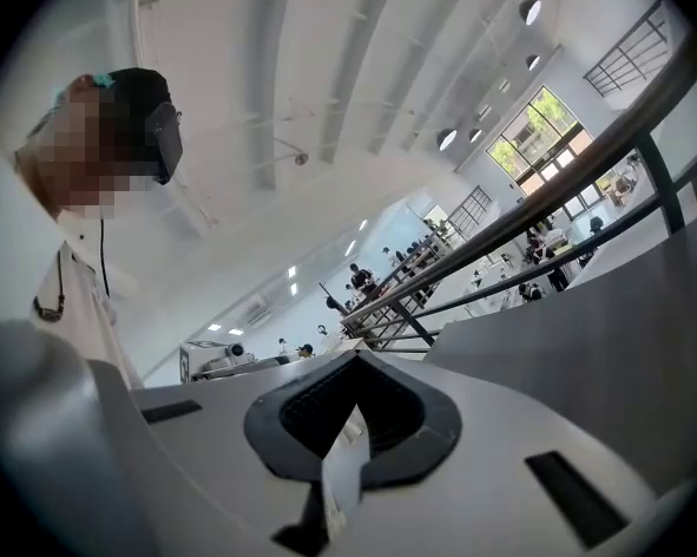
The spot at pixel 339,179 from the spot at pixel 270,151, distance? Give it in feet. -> 4.8
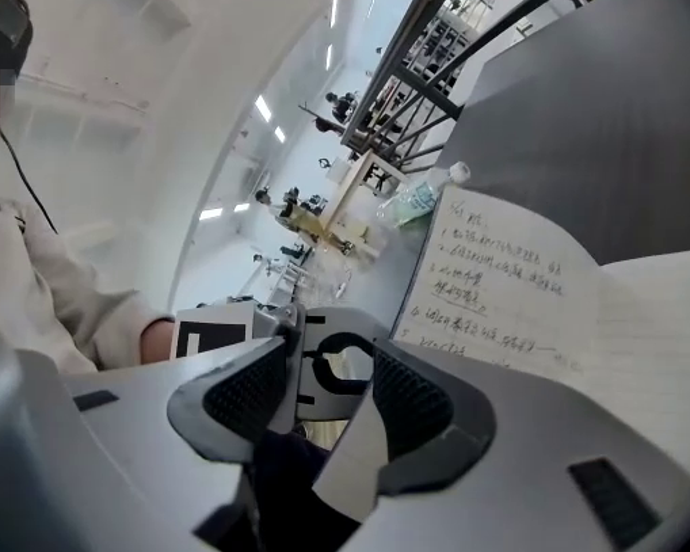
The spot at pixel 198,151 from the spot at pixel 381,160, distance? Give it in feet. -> 6.3
